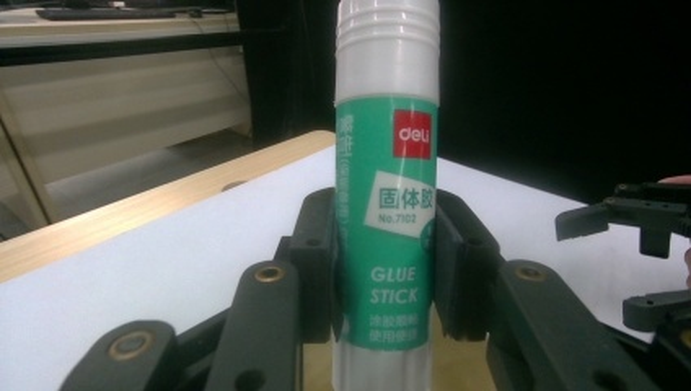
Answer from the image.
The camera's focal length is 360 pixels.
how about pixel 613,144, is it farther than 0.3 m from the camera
yes
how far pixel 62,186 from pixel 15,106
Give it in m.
0.576 m
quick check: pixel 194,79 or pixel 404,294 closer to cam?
pixel 404,294
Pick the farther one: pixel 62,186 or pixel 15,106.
pixel 62,186
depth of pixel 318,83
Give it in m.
1.298 m
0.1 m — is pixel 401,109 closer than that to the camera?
yes
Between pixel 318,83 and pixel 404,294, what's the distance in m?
1.298 m
